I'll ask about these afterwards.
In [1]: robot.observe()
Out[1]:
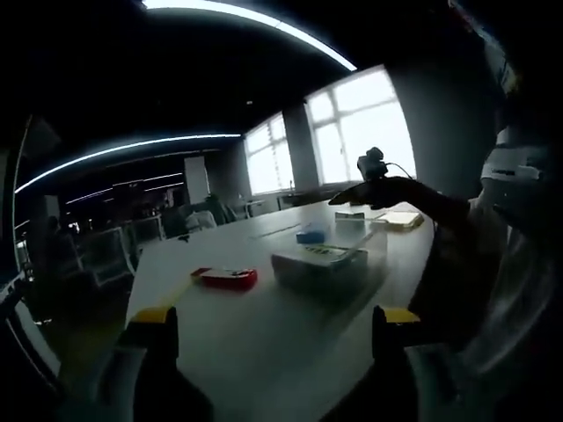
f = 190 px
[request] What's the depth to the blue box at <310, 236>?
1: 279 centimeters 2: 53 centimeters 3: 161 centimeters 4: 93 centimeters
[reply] 2
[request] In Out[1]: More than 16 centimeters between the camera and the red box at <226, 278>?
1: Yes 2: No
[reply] 1
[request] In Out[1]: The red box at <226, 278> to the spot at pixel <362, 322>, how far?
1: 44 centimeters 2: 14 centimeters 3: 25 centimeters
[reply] 3
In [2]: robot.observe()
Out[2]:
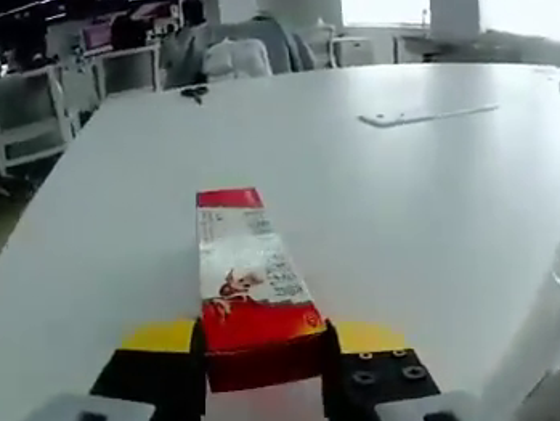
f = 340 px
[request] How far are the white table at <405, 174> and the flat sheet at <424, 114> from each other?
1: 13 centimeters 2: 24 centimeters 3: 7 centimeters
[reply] 2
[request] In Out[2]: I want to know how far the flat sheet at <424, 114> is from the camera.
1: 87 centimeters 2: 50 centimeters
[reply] 2
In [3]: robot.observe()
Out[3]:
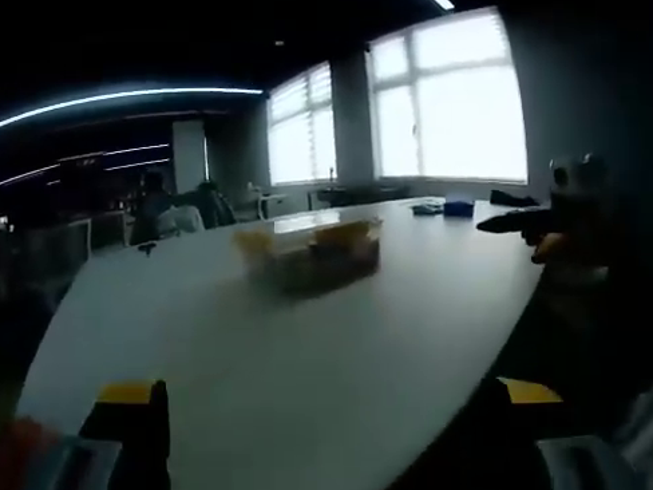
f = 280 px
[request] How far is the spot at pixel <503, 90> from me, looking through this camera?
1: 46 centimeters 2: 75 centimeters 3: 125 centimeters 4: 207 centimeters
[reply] 4
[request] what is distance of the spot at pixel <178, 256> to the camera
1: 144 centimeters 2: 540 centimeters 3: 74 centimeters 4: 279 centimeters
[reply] 3
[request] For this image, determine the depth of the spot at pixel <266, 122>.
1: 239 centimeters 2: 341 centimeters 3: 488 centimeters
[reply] 3
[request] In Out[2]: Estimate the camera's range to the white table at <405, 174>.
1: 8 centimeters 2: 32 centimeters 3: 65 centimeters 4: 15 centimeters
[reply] 2
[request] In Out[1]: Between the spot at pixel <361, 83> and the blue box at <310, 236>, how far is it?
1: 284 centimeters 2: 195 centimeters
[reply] 1
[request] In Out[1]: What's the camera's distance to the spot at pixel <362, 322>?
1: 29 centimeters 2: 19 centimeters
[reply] 2
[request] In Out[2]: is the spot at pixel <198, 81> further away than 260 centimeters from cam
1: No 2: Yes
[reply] 1
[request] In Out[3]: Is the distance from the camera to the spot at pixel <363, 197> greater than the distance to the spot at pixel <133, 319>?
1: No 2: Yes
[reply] 2
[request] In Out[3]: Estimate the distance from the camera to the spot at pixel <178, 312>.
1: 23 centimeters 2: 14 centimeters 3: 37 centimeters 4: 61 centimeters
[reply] 3
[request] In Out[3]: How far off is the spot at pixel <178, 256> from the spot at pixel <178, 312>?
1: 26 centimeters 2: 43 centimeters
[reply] 2
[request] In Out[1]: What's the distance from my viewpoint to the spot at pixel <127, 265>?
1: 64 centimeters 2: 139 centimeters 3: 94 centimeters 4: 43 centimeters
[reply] 2
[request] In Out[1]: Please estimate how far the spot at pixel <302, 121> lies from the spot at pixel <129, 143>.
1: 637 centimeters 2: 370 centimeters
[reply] 2
